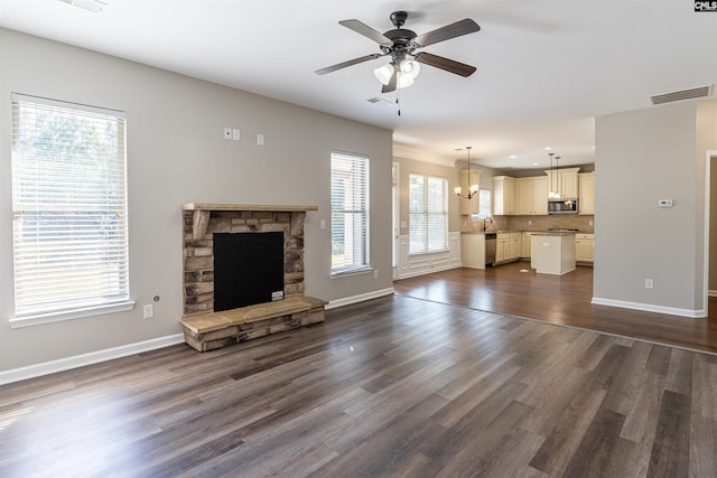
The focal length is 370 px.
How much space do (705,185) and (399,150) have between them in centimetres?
478

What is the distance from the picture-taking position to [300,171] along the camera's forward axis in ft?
16.1

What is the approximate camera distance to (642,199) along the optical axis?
5012mm

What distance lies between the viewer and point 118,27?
285 cm

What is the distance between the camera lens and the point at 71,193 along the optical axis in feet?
10.4

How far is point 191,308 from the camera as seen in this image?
3.91m

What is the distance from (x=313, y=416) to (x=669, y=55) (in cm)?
427

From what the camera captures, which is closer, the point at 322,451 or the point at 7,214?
the point at 322,451

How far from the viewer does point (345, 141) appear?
5.47 metres

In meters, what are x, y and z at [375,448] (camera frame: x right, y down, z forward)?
(0.10, 1.20, 2.09)

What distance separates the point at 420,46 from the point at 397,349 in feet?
8.76

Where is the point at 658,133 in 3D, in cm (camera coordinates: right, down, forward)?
(398, -140, 486)

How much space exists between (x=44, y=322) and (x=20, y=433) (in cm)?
111

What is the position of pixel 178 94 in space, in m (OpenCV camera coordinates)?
(-1.86, -1.49, 3.78)

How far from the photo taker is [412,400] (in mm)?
2633

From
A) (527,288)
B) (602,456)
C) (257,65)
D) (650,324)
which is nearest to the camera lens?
(602,456)

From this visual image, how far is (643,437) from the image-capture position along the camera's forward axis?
7.17 ft

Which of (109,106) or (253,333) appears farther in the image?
(253,333)

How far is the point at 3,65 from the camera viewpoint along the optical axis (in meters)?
2.86

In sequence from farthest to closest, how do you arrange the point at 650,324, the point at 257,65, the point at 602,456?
the point at 650,324 → the point at 257,65 → the point at 602,456

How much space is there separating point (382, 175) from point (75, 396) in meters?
4.75

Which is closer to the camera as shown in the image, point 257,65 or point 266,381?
point 266,381

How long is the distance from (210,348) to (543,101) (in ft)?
15.8
